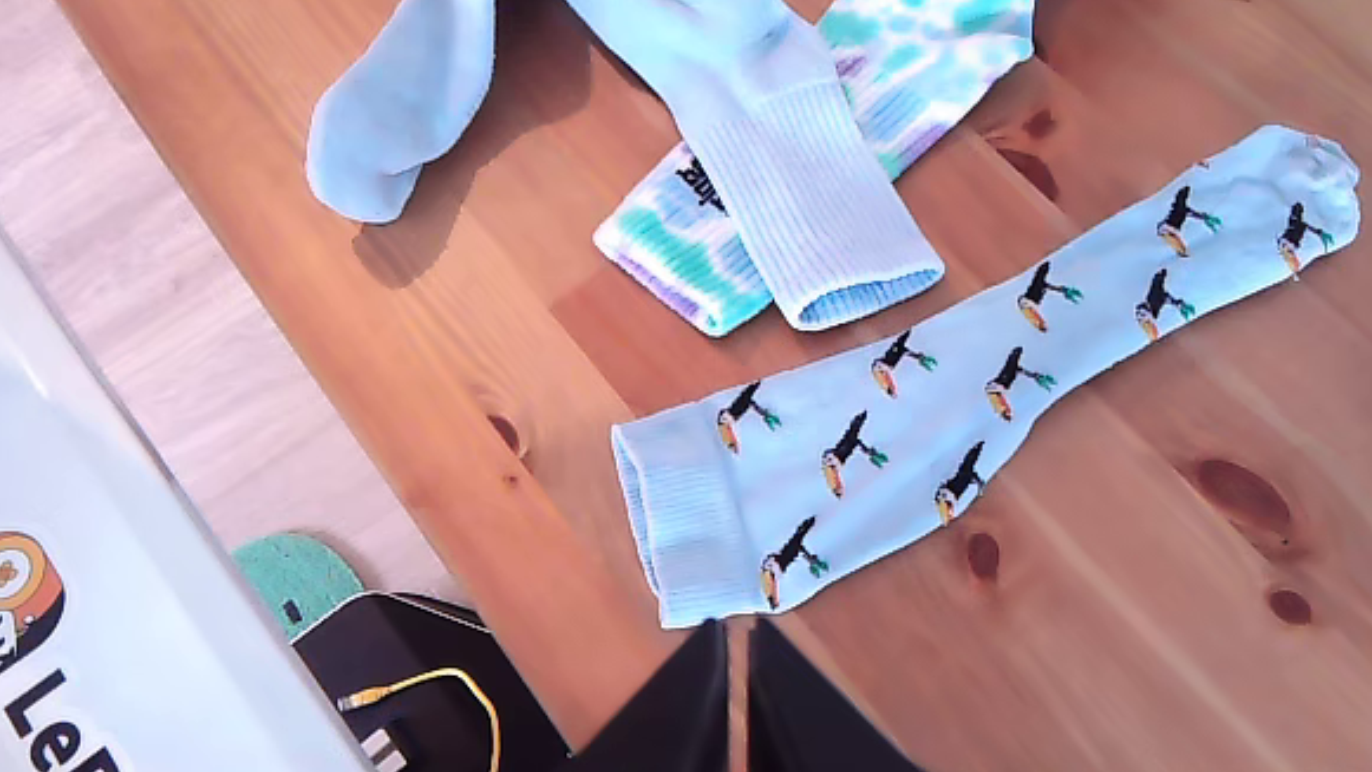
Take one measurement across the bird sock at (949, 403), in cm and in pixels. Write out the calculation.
True span: about 29.8 cm
Edges: (638, 547), (1358, 214)
Span in the image = sqrt((1358 - 638)^2 + (547 - 214)^2) = 793 px
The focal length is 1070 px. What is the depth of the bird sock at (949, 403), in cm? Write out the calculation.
Depth = focal length * true span / span in the image = 1070 * 29.8 / 793 = 40.2 cm
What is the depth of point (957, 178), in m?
0.43
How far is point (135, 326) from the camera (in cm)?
126.5
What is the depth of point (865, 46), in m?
0.45
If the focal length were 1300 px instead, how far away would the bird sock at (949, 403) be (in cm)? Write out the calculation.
Depth = focal length * true span / span in the image = 1300 * 29.8 / 793 = 48.9 cm
